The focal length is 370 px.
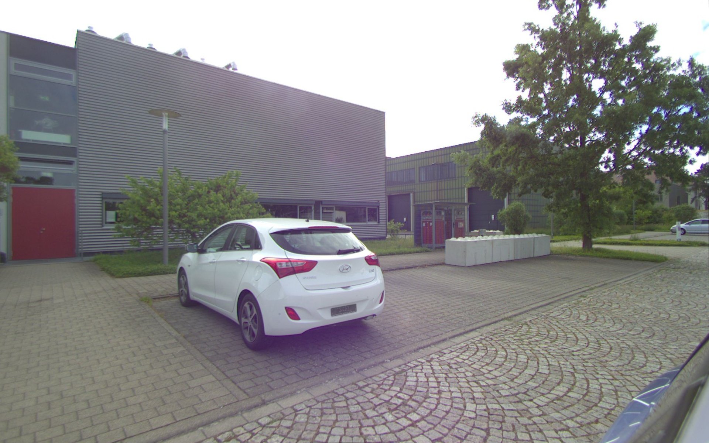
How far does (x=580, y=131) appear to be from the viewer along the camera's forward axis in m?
13.7

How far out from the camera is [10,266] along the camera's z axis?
11020mm

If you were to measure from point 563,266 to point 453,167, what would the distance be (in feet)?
111

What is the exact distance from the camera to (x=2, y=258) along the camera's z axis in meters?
12.1

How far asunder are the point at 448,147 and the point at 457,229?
2789 cm

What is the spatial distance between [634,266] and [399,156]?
134ft

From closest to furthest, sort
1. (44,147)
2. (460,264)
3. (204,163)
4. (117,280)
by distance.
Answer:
(117,280) → (460,264) → (44,147) → (204,163)

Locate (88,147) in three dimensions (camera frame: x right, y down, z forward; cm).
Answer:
(-1025, -262, 1439)

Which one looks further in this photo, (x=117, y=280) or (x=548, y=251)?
(x=548, y=251)

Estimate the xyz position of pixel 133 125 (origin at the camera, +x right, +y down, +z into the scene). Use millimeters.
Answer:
(-9096, -3726, 15426)

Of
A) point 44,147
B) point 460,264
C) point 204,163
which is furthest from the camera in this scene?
point 204,163

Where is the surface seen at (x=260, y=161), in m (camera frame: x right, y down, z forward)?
(-4.66, -2.82, 19.08)

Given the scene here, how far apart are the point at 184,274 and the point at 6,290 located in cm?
410

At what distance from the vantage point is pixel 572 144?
46.4 ft

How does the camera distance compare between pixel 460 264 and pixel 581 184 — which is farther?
pixel 581 184

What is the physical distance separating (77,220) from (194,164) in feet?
16.5

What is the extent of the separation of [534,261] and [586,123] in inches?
299

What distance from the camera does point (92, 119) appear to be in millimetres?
14513

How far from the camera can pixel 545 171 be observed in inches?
677

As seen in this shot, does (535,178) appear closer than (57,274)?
No

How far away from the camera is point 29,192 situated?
43.7 feet

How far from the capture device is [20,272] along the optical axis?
9.71 metres

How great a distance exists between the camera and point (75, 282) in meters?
8.10
